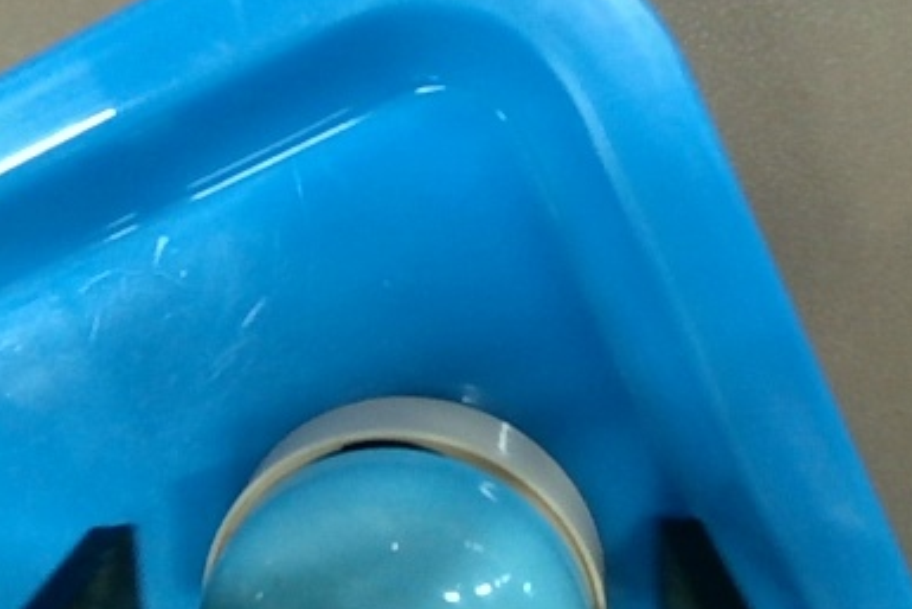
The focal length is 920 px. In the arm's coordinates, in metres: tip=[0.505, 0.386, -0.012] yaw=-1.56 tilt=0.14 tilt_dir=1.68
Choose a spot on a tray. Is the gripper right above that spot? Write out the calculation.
Tray: at (401, 150)
Where the gripper would land: (397, 541)
Gap right in the picture: about 0.004 m
Gap up in the picture: about 0.071 m
Picture right, in the arm's axes = (cos(yaw), sin(yaw)) = (cos(-1.56), sin(-1.56)) = (0.011, -1.000)
Picture up, in the arm's axes = (-sin(yaw), cos(yaw)) = (1.000, 0.011)
Move = gap right * picture right + gap up * picture up = 0.004 * (0.011, -1.000) + 0.071 * (1.000, 0.011) = (0.071, -0.003) m
Target = tip + move = (0.505, 0.386) + (0.071, -0.003) = (0.576, 0.383) m
Distance to move = sqrt(0.071^2 + (-0.003)^2) = 0.071 m
Lined up (within 0.02 m)? 0.071 >= 0.02, so no
